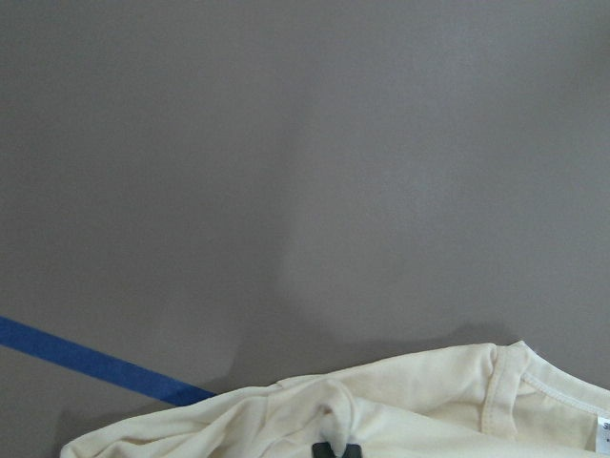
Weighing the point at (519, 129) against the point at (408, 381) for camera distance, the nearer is the point at (408, 381).
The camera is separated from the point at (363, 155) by twenty-two centimetres.
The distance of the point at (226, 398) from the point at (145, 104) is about thirteen centimetres.
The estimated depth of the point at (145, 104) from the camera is nineteen centimetres.
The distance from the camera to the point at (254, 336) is twenty centimetres.
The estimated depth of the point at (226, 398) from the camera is nineteen centimetres.
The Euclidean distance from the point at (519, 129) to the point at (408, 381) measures fifteen centimetres.
